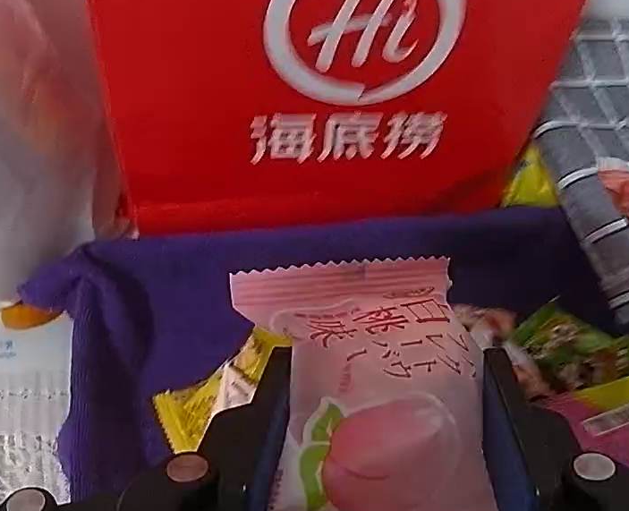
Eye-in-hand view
1. Taking depth into account, what's the distance between the surface at (595, 97) and the surface at (473, 0)?
193 mm
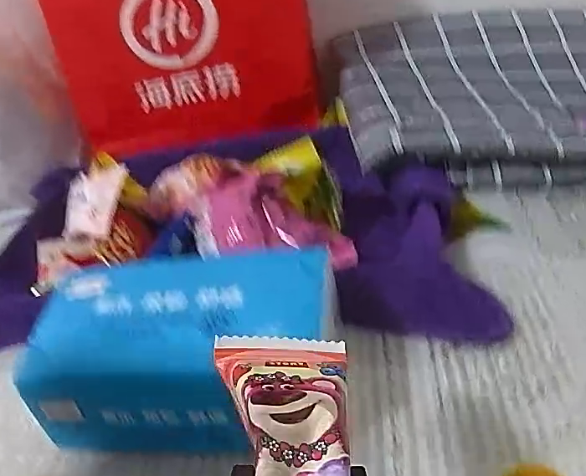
2. Taking depth into account, what's the distance between the surface at (365, 136) and the surface at (178, 9)?
196 mm
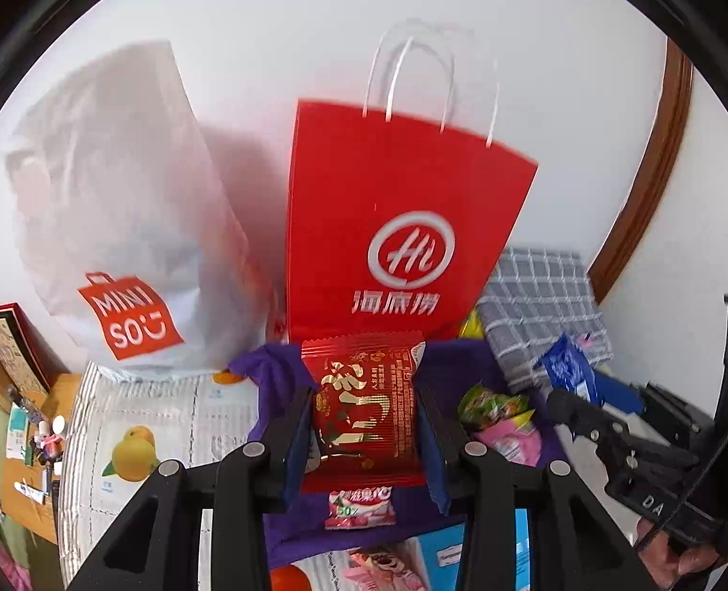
3. Taking depth into account, what's the distance between the surface at (538, 300) and the surface at (414, 417)?
431 mm
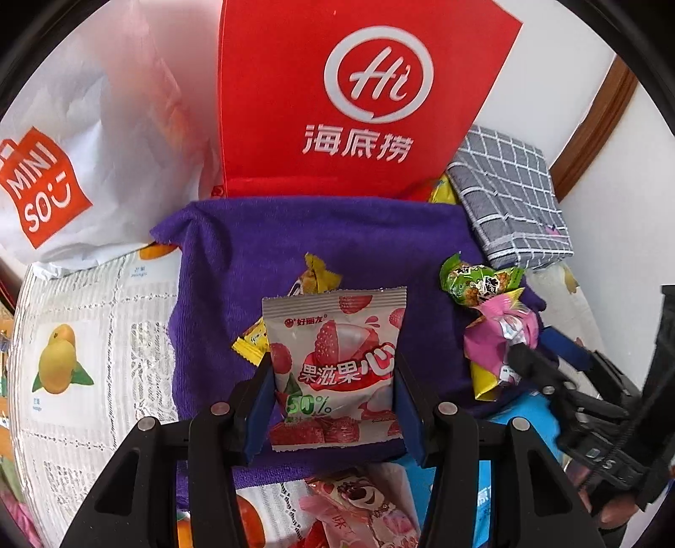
4. Taking depth into account, what's the distance between the surface at (346, 319) and the surface at (395, 169)?
187 mm
